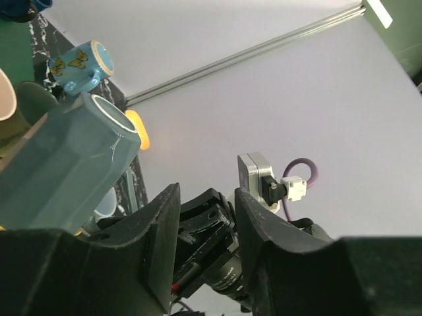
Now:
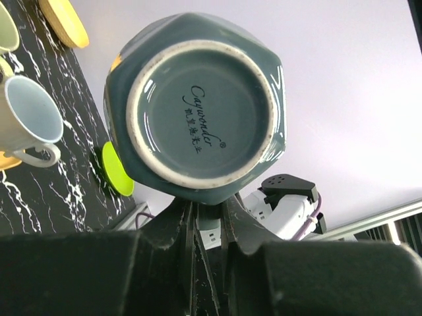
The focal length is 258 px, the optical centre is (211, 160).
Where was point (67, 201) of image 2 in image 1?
hidden
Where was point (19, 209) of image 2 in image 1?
hidden
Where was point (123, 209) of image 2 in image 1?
hidden
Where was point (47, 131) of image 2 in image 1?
[103, 208]
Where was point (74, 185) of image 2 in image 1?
hidden
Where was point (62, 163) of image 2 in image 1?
hidden
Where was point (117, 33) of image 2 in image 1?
[172, 139]
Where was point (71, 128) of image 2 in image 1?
[123, 212]
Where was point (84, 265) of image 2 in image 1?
on the gripper
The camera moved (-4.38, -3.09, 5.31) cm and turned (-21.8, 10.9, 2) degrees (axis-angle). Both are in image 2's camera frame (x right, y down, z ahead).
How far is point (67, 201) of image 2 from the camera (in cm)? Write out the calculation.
Same point in image 1: hidden, so can't triangulate
Depth by eye ≈ 45.8 cm
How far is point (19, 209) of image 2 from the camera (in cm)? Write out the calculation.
Same point in image 1: hidden, so can't triangulate
Depth by eye ≈ 35.3 cm
